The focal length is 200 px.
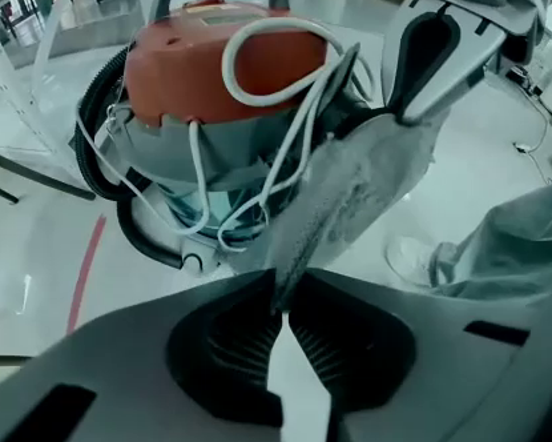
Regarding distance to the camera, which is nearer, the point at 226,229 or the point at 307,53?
the point at 307,53

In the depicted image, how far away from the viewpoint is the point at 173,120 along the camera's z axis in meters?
0.141

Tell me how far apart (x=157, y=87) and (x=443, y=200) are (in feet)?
2.632

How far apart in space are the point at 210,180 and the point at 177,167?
0.034m

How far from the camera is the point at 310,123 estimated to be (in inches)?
6.10

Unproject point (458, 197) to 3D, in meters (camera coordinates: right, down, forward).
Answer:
(0.654, -0.049, 0.575)

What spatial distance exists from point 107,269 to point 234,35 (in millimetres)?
560

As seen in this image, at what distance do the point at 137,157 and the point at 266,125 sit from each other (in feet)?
0.457

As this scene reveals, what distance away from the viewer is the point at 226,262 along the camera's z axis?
0.448m

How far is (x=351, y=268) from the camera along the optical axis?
496mm

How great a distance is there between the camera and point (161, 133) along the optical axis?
0.496 ft

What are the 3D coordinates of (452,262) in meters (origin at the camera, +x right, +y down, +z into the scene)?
(0.413, 0.121, 0.393)

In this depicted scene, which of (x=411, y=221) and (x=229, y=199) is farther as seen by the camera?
(x=411, y=221)

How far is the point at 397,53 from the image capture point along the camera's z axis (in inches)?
4.47

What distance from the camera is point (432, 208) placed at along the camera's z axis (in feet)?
1.827

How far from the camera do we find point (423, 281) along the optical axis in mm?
464

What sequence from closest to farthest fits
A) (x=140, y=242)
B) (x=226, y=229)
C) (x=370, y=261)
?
(x=226, y=229) → (x=140, y=242) → (x=370, y=261)
